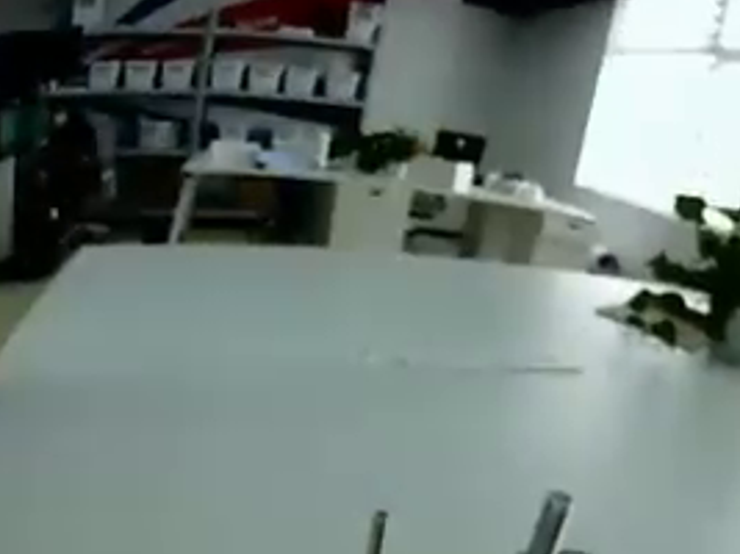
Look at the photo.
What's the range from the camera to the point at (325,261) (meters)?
~1.149 m
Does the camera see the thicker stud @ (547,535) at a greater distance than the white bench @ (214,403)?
no
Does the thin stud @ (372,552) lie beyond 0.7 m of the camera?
no
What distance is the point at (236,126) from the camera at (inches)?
~216.6 in
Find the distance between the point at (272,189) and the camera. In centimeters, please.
~510.9 cm
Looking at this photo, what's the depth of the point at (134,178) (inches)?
~212.6 in
